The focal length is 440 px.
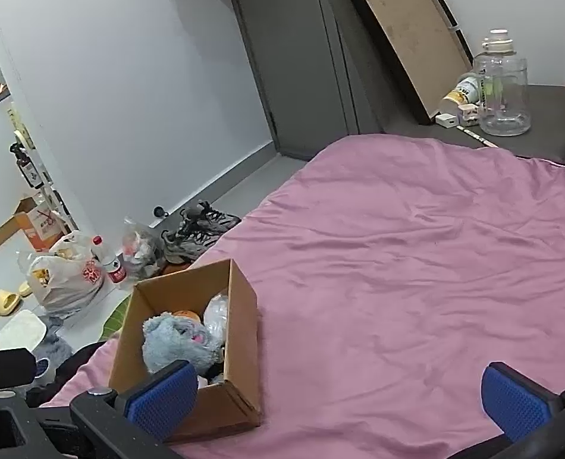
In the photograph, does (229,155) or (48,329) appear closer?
(48,329)

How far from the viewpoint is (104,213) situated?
1.54m

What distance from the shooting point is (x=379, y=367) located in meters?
0.46

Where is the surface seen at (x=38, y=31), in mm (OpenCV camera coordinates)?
(-809, -643, 1184)

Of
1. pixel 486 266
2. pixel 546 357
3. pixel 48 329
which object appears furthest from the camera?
pixel 48 329

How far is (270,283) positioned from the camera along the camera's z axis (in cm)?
64.0

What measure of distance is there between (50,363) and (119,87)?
958 millimetres

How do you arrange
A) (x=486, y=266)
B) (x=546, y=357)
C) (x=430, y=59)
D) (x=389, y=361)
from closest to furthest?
(x=546, y=357) → (x=389, y=361) → (x=486, y=266) → (x=430, y=59)

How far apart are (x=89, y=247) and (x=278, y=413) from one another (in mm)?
1365

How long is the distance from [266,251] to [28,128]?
1.17 metres

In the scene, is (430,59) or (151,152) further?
(151,152)

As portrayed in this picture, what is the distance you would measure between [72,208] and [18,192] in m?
1.05

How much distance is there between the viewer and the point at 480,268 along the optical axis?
1.749 ft

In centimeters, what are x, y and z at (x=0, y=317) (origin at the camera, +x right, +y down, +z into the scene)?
(-127.7, 36.5, 167.1)

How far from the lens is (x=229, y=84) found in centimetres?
177.7

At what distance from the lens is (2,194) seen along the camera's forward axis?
2.23 m

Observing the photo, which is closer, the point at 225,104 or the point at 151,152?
the point at 151,152

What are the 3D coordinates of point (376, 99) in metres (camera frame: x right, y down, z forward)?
(0.208, -0.297, 0.964)

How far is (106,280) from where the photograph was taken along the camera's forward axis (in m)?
1.60

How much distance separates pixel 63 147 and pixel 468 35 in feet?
4.33

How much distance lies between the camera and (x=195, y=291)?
586mm

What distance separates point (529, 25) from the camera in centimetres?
95.3

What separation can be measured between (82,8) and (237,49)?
69.0 cm
